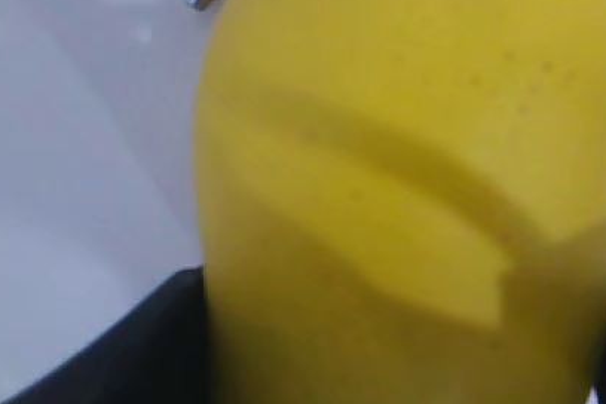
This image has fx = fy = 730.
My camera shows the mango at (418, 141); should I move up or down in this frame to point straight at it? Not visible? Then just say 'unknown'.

Up

